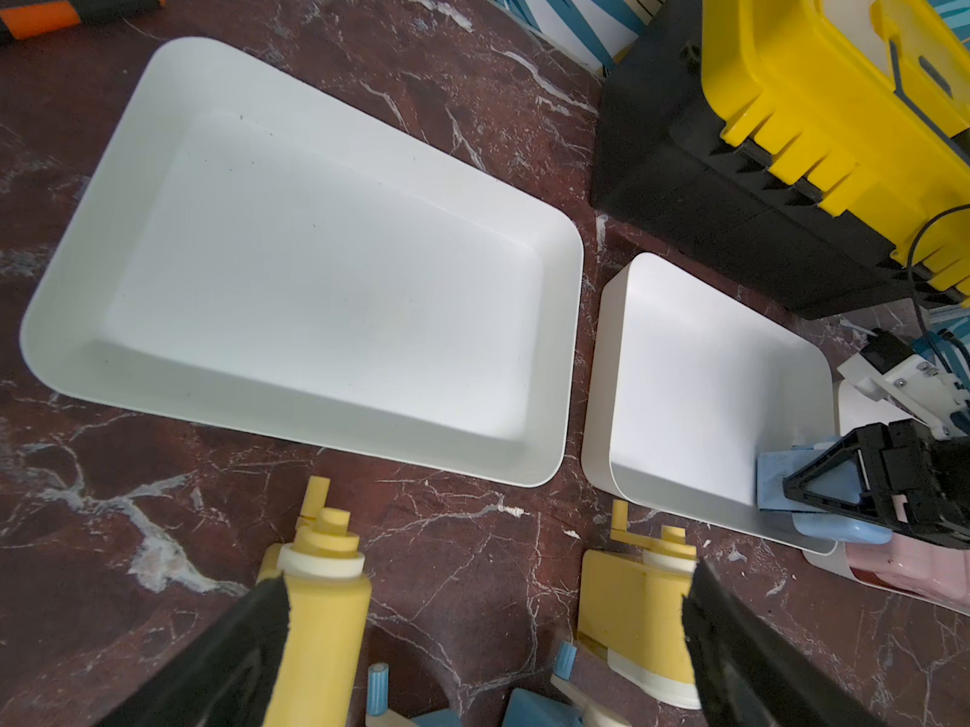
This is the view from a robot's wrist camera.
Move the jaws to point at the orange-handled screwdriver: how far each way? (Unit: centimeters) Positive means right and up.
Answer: -24.0, +13.9
